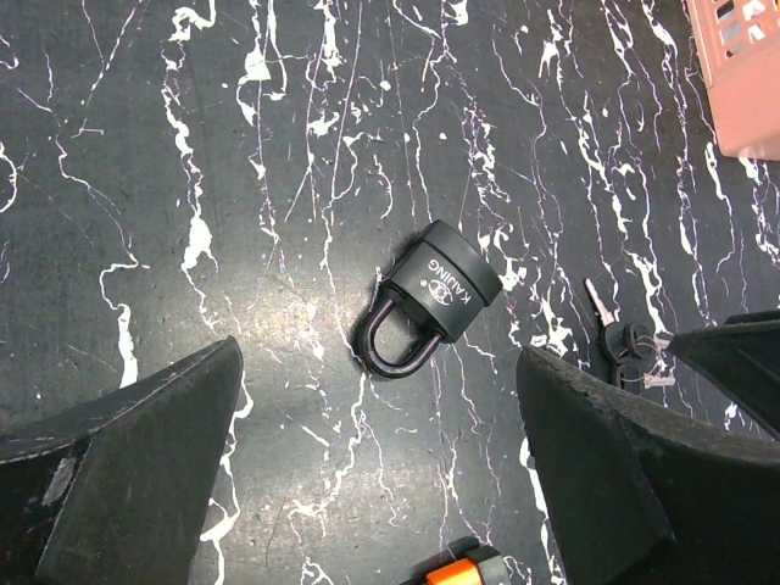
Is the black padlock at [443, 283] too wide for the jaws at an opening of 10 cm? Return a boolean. false
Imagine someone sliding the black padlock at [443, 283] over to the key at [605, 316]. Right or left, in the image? right
